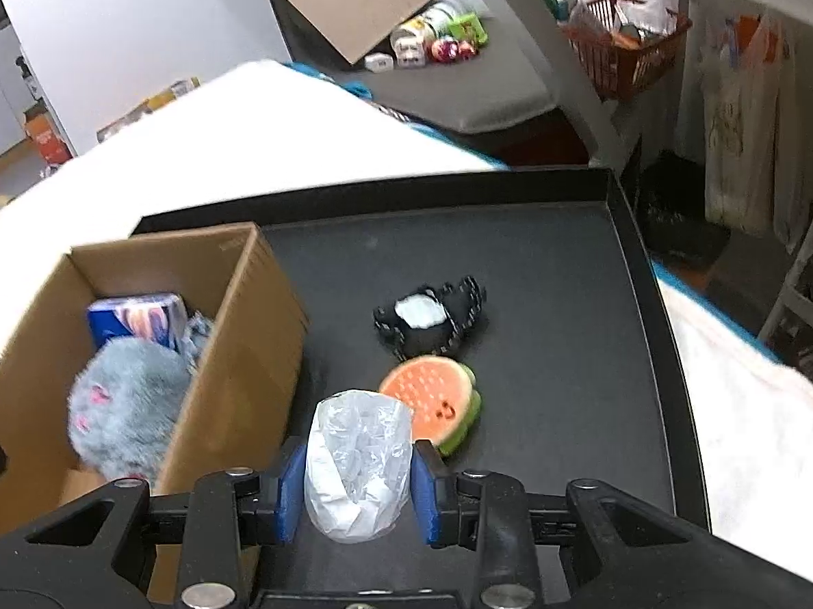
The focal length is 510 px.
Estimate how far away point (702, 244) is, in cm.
58.6
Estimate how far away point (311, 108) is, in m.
0.588
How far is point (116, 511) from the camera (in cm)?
7.8
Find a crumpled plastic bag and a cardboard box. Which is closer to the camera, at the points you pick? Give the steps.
Crumpled plastic bag: pixel (356, 463), depth: about 12.4 cm
Cardboard box: pixel (236, 368), depth: about 23.4 cm
Depths: 12.4 < 23.4
Closer: crumpled plastic bag
